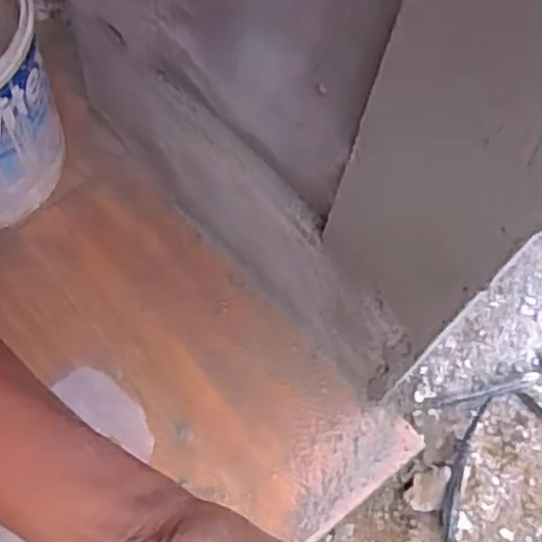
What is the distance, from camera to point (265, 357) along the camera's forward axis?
643mm

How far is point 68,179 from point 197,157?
151 millimetres

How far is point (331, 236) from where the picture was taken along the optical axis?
52.6cm

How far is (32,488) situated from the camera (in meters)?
0.28

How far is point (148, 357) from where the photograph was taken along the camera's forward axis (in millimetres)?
635

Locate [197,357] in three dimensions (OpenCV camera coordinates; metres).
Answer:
(-0.067, 0.078, 0.636)

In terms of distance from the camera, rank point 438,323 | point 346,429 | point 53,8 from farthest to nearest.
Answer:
1. point 53,8
2. point 346,429
3. point 438,323

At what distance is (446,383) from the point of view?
0.67m

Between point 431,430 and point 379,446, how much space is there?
5.3cm

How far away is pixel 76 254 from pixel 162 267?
0.08 metres

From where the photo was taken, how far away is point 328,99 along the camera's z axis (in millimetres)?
446

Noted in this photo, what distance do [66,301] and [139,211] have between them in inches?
4.49

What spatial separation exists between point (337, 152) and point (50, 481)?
0.28 metres

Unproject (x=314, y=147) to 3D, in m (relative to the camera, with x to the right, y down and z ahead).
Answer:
(0.027, -0.082, 0.486)

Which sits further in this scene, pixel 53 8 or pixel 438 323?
pixel 53 8

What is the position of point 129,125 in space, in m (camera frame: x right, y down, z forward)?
(-0.135, -0.138, 0.672)

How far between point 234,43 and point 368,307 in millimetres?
213

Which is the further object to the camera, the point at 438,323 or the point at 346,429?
the point at 346,429

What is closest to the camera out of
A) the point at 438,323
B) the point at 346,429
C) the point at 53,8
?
the point at 438,323

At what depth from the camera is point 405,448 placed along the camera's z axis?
62.5 centimetres

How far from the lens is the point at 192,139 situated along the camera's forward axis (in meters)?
0.60

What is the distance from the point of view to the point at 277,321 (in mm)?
652
